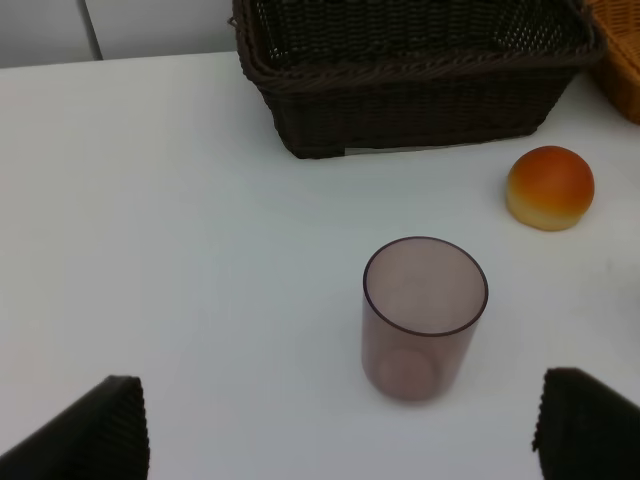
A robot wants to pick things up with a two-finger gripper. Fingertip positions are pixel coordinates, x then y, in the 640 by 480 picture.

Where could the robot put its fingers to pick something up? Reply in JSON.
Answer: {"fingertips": [[492, 184], [599, 184]]}

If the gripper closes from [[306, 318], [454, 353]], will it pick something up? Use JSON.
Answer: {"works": false, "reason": "finger_hits_object"}

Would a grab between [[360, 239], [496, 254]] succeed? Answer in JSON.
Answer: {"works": false, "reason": "slips"}

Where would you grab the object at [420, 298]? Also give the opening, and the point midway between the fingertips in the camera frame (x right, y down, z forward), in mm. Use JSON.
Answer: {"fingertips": [[344, 290], [497, 327]], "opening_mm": 90, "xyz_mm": [59, 42, 357]}

